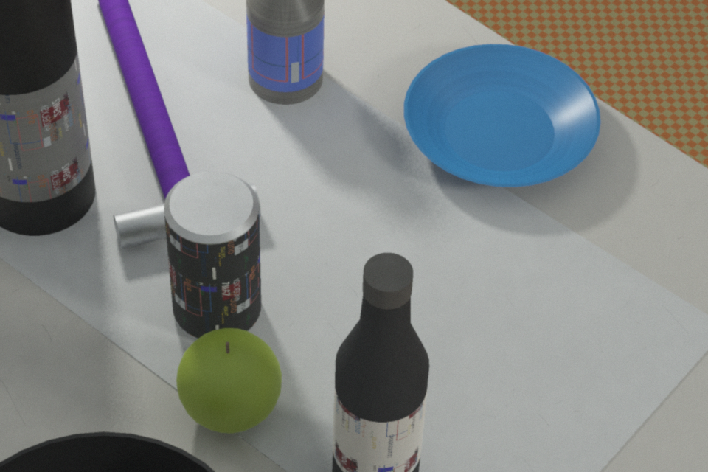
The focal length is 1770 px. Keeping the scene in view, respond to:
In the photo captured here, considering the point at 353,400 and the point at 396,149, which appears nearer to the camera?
the point at 353,400

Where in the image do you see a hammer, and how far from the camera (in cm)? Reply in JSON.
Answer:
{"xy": [150, 123], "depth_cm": 141.2}

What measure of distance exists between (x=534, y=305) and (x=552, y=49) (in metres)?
1.12

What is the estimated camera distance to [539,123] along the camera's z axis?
145.0 centimetres

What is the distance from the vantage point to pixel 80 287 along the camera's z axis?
1.33 meters

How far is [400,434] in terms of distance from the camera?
1143 mm

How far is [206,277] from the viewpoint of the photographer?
124.2 centimetres

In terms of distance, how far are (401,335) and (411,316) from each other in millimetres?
241

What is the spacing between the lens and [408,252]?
4.478 feet

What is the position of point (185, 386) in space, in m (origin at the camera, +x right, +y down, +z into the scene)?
(-0.116, 0.103, 1.220)

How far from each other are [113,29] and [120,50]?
0.085 feet

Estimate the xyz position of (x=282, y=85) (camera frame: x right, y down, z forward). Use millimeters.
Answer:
(-58, -123, 1444)

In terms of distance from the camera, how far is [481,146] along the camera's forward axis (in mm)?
1432

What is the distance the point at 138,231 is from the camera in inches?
52.92

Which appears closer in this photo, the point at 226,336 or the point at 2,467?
the point at 2,467

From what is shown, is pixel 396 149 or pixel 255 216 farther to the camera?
pixel 396 149

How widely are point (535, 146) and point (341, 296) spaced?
21.9 centimetres

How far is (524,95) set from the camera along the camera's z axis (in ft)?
4.82

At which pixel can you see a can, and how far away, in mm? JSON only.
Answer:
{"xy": [214, 253], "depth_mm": 1221}
